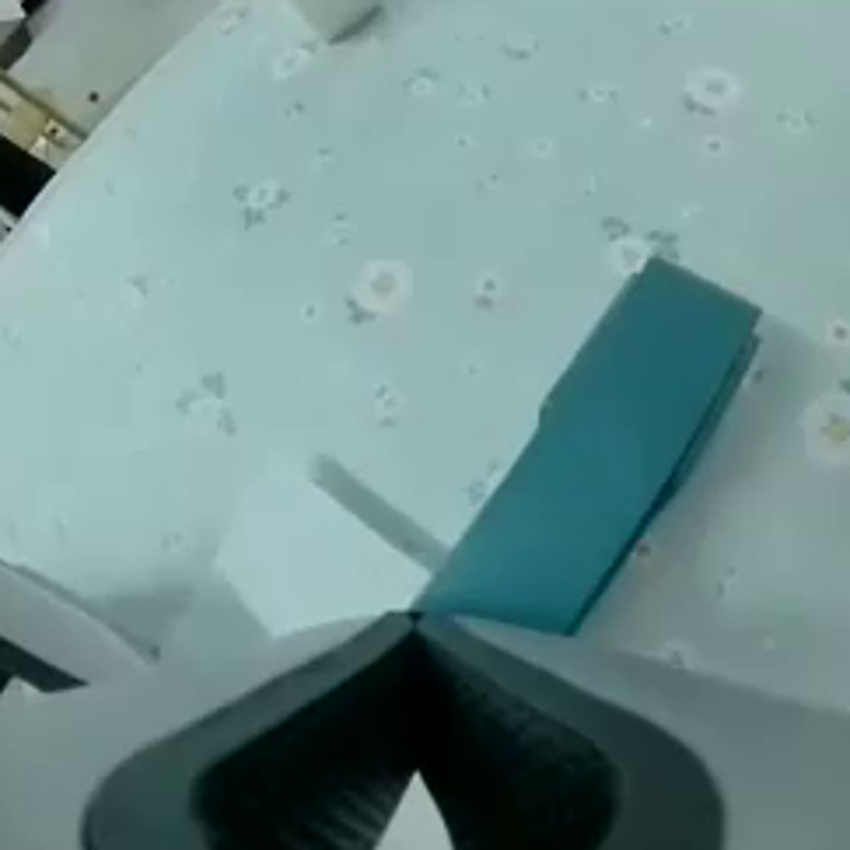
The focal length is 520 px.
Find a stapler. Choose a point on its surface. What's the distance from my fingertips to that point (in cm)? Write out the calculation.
Where the fingertips would meet: at (388, 603), depth: about 10.7 cm
Stapler: at (610, 442), depth: about 10.7 cm
Forward = object depth - fingertip depth = 10.7 - 10.7 = 0.0 cm
Right of the fingertips: about 4.7 cm
Down from the fingertips: about -3.5 cm
Total distance = sqrt(forward^2 + right^2 + down^2) = sqrt(0.0^2 + 4.7^2 + (-3.5)^2) = 5.9 cm
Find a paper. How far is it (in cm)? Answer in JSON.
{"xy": [288, 547], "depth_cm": 16.3}
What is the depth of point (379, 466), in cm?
16.4
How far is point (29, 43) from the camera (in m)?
2.380
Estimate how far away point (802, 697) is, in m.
0.108
